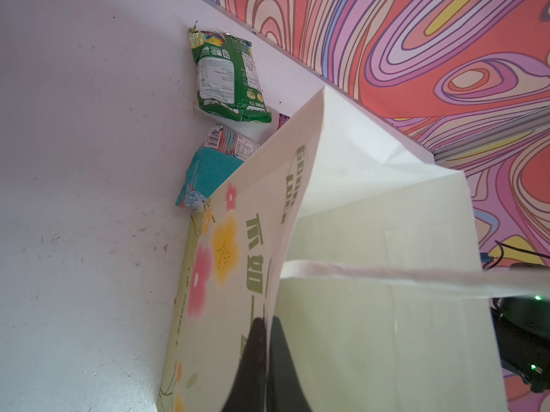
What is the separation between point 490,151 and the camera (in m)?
0.76

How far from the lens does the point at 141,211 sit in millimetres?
275

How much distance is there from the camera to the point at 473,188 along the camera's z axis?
77.8 centimetres

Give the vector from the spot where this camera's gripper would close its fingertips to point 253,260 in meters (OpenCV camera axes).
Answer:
(-0.005, -0.024, 0.020)

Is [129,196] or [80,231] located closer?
[80,231]

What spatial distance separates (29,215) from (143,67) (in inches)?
8.77

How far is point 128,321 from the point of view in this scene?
0.25 meters

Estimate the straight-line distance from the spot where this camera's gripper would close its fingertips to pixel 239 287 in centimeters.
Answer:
3.2

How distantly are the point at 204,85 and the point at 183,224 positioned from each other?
19.0 centimetres

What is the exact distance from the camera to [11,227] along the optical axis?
0.678 feet

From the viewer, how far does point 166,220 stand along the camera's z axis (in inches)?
11.40

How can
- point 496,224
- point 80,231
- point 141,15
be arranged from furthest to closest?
point 496,224 > point 141,15 > point 80,231

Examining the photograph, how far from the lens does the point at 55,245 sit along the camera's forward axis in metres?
0.22

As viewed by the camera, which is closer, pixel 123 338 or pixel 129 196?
pixel 123 338

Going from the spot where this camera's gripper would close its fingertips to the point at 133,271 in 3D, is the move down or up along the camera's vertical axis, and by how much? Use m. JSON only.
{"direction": "down", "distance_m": 0.022}

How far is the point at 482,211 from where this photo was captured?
75.1 cm

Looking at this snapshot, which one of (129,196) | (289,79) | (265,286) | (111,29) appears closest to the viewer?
(265,286)

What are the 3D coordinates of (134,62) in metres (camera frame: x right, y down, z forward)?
(-0.197, -0.188, 0.306)

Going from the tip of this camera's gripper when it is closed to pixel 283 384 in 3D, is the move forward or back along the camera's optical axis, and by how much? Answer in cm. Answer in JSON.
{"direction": "back", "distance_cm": 3.2}

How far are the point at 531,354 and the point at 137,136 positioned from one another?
21.61 inches

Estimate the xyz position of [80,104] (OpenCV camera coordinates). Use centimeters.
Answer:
(-23.4, -11.4, 25.9)

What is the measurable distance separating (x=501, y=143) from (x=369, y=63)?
20.29 inches

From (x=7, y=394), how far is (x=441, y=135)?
41.18 inches

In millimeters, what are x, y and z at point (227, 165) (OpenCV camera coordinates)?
(-64, -51, 303)

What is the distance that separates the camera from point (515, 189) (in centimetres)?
70.4

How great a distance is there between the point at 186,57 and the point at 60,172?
0.784 feet

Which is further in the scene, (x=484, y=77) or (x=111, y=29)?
(x=484, y=77)
